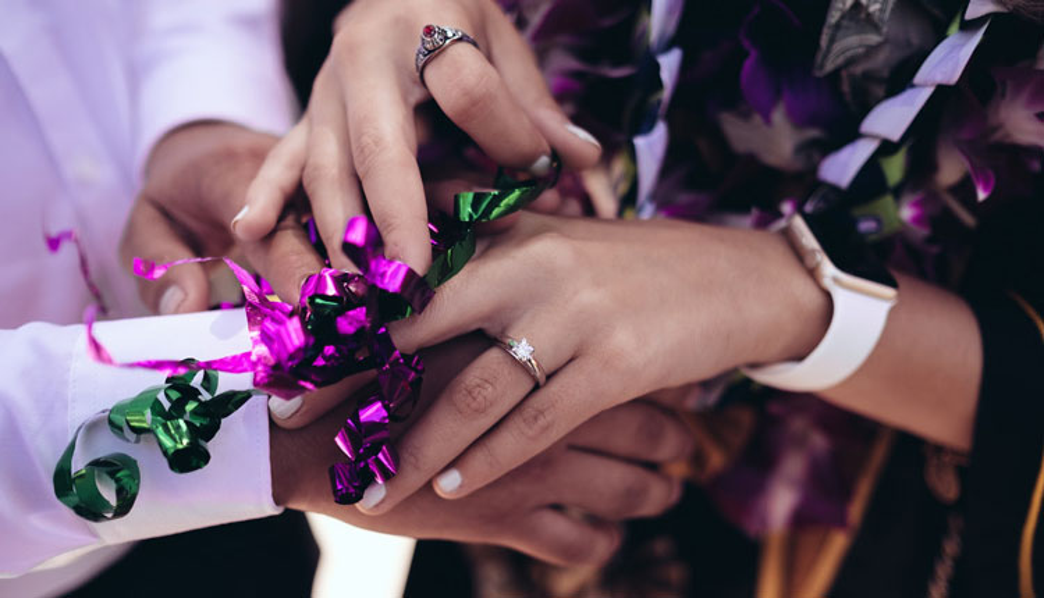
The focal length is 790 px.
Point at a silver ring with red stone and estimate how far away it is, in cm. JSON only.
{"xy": [437, 45], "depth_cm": 29.3}
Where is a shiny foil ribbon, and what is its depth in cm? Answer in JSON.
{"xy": [309, 349], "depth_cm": 24.6}
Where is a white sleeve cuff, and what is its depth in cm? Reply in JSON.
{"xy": [227, 452], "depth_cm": 29.5}
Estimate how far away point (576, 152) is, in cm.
33.0
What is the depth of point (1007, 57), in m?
0.31
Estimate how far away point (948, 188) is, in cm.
34.3
